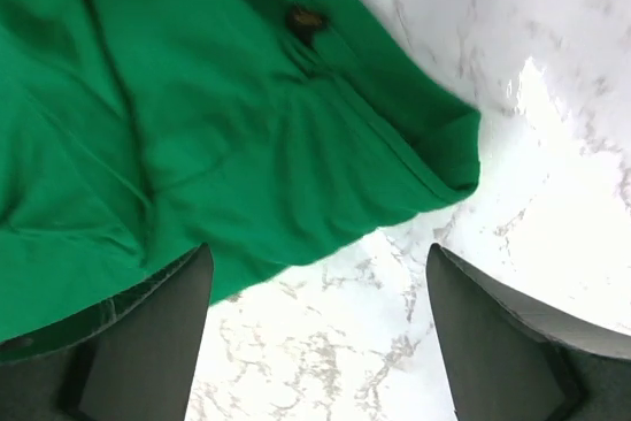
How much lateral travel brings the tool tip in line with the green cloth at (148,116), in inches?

Left 3.2 in

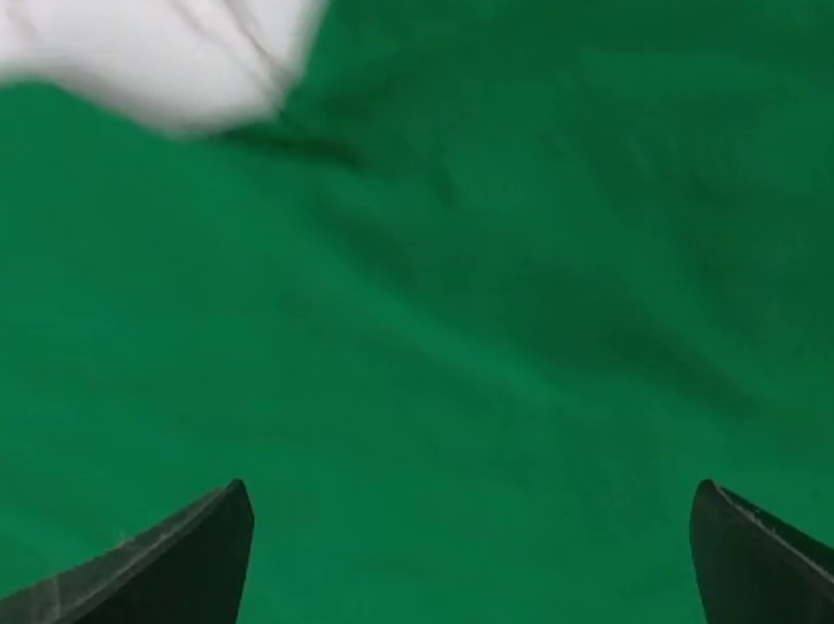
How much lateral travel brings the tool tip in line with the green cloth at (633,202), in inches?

Right 1.9 in

